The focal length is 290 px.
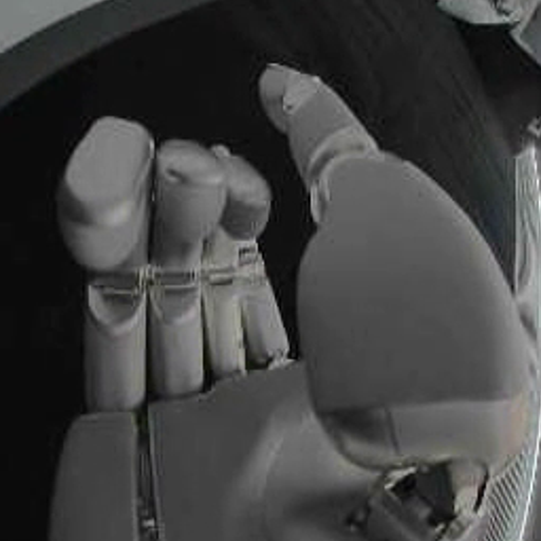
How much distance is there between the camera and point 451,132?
4.280 feet

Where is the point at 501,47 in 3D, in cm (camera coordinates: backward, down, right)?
(-166.9, -151.3, 209.8)

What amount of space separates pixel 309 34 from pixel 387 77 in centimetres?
43.4

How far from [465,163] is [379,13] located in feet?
2.817

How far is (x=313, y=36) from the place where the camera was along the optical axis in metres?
0.856

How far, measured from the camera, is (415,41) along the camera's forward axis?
1.254m

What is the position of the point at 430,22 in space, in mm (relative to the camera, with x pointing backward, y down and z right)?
(-1423, -1325, 1098)

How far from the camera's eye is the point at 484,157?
1.562 m

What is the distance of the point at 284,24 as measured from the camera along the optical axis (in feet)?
2.606

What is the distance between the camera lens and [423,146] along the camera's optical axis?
112.7 cm

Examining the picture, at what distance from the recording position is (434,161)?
1.161 m

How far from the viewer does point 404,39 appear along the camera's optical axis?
1.189 m

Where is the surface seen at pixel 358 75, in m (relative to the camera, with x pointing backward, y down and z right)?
(-0.951, -0.600, 0.340)

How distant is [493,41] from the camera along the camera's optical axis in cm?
168.9
